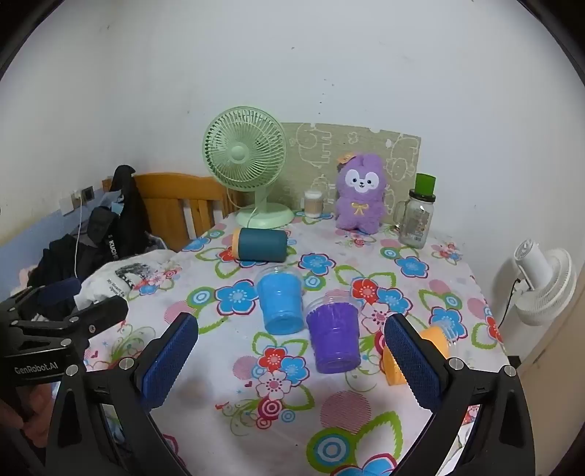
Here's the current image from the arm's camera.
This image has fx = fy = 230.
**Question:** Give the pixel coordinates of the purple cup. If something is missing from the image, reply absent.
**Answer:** x=335, y=336

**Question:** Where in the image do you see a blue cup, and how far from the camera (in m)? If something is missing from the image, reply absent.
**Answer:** x=280, y=302, 0.290 meters

